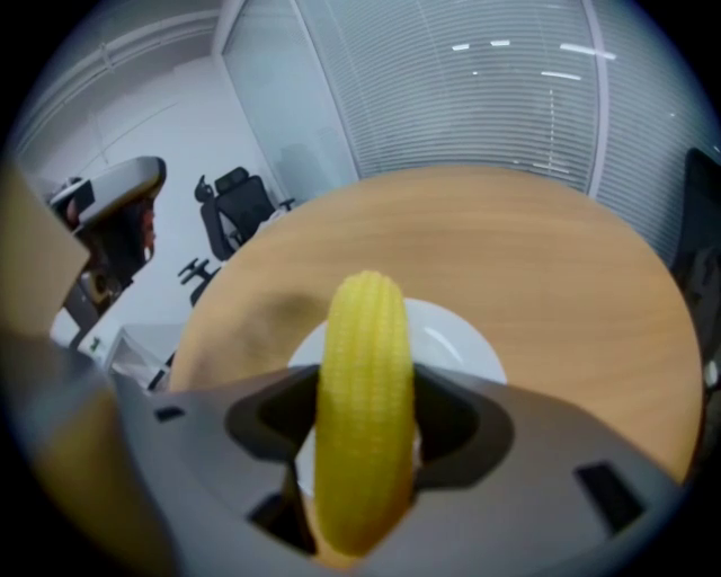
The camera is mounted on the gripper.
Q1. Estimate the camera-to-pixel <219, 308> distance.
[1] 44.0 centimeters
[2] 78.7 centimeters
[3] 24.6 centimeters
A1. 3

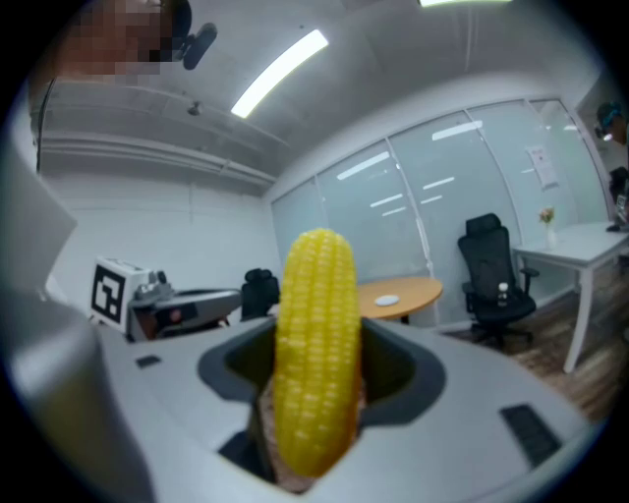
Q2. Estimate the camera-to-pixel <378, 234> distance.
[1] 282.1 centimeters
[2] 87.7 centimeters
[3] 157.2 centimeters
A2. 3

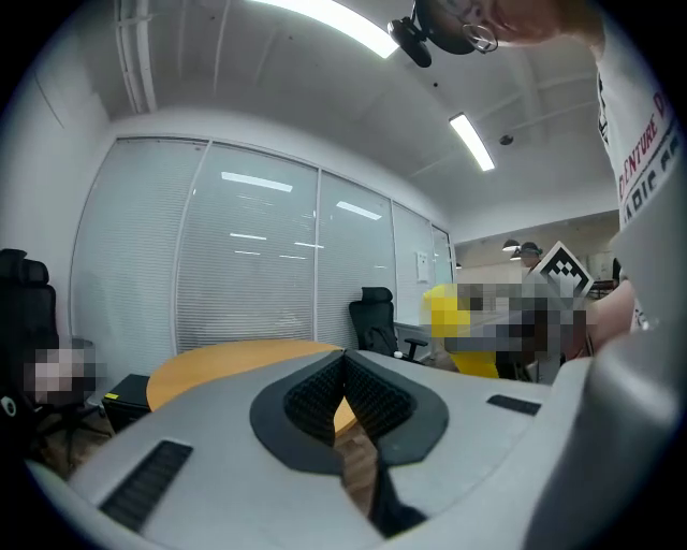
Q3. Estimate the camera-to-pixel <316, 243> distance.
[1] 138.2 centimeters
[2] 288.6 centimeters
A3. 1

